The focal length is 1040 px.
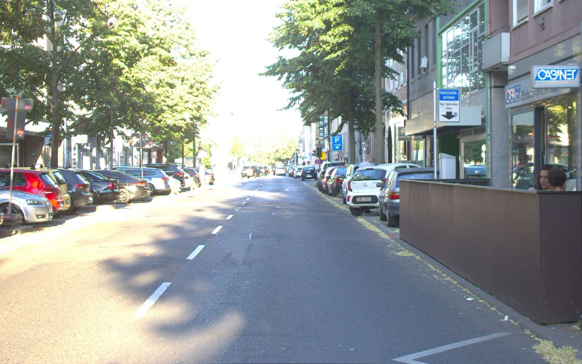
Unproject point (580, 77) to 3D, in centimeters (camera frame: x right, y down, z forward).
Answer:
(638, -219, 2273)

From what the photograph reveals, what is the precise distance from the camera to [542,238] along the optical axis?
9989 millimetres

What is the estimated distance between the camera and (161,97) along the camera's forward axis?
4609 centimetres

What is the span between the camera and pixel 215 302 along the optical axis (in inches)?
435

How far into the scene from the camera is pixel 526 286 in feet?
34.7

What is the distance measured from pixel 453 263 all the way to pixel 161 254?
475 cm

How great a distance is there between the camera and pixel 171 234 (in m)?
21.9

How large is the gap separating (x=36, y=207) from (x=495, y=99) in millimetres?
15505

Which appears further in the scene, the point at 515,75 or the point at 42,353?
the point at 515,75

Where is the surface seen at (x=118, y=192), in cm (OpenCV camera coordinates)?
(-601, 49, 3673)

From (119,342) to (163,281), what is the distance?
13.9 ft

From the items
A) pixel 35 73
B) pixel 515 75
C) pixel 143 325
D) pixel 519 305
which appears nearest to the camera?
pixel 143 325

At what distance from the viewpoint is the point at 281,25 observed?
149ft

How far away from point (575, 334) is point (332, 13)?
2500 cm

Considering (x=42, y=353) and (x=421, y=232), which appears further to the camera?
(x=421, y=232)

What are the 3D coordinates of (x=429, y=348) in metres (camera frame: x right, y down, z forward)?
(1.20, 1.43, 8.83)

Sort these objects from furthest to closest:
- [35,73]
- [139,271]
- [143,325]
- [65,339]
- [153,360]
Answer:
1. [35,73]
2. [139,271]
3. [143,325]
4. [65,339]
5. [153,360]

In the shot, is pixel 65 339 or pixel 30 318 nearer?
pixel 65 339

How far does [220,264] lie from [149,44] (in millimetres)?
20682

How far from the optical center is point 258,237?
2049cm

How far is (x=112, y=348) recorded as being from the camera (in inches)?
331

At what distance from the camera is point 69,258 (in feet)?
55.0

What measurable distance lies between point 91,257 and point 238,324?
7.61m
